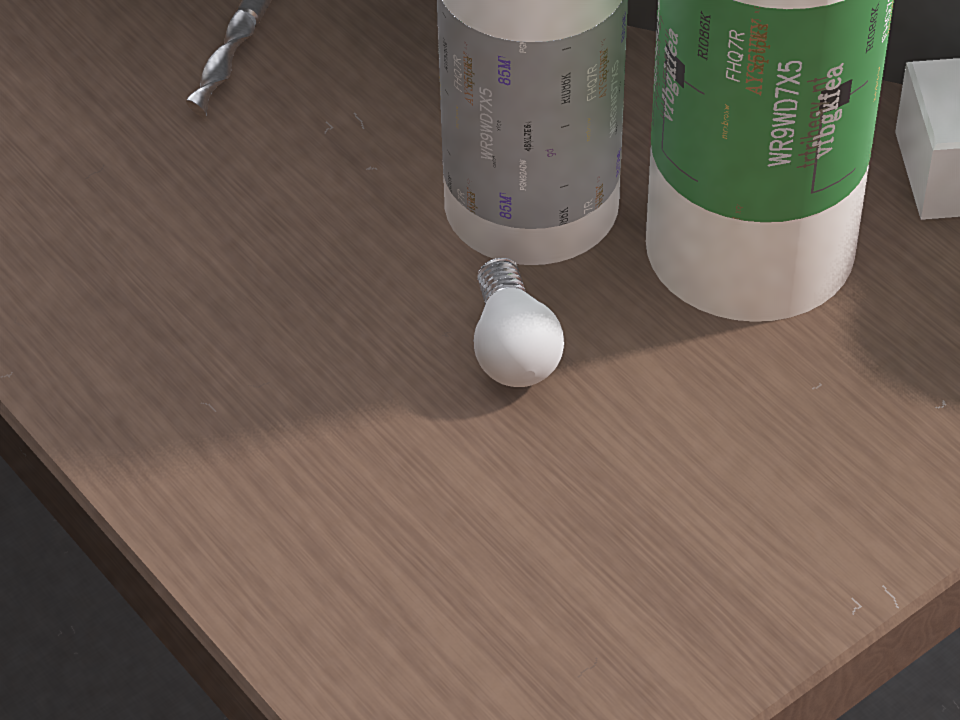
* **depth to the bulb at (514, 329):** 65.6 cm.
* **depth reading for the spot at pixel (737, 221):** 65.9 cm.
* **closer: the spot at pixel (908, 4) or the spot at pixel (737, 64):** The spot at pixel (737, 64).
* **the spot at pixel (813, 134) distance to camera:** 63.4 cm.
* **more remote of the spot at pixel (260, 2) and the spot at pixel (164, 450):** The spot at pixel (260, 2).
* **estimated depth of the spot at pixel (570, 341):** 68.4 cm.
